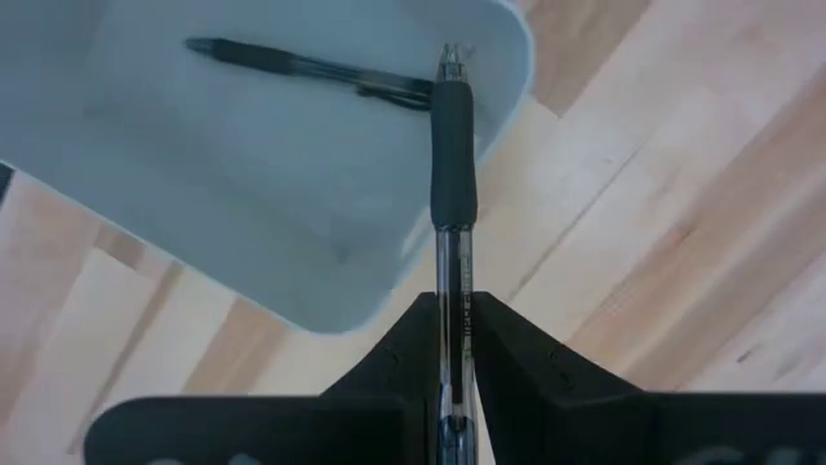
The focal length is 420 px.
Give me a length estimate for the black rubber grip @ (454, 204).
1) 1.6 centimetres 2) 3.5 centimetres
2
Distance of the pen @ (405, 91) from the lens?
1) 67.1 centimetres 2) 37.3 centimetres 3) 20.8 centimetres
3
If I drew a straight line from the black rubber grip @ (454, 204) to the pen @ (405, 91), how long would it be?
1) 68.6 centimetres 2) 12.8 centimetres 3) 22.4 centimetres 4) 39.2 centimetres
2
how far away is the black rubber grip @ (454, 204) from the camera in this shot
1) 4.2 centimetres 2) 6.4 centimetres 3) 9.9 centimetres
3
